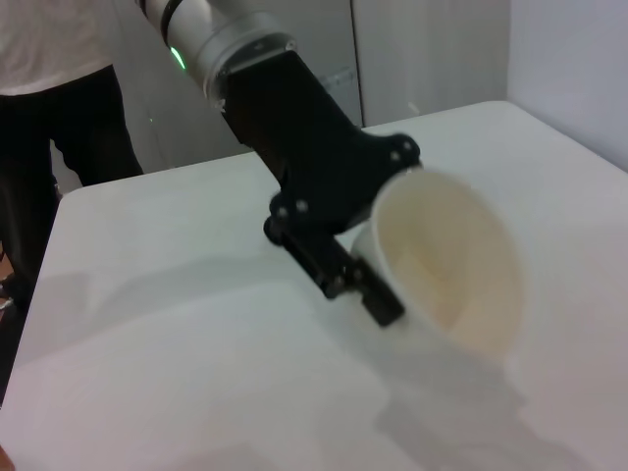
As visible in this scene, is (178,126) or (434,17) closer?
(434,17)

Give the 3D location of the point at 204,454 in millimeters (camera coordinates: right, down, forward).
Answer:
(-75, 142, 389)

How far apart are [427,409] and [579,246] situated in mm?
238

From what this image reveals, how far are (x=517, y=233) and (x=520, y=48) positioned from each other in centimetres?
34.8

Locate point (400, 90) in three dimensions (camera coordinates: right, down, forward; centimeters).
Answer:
(22.6, -41.3, 168.0)

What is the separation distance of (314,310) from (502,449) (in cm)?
18.9

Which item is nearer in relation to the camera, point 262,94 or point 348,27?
point 262,94

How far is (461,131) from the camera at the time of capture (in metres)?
0.777

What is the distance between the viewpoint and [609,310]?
46.7 centimetres

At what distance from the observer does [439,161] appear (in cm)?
71.1

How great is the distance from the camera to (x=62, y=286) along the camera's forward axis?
1.876 feet

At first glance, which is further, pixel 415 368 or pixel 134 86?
pixel 134 86

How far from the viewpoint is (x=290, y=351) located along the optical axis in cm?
46.2

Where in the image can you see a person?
[49,98]

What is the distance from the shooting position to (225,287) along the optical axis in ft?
1.779

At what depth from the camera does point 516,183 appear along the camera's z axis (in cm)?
64.6

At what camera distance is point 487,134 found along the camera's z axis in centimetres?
76.0

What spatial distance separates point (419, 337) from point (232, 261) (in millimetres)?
206
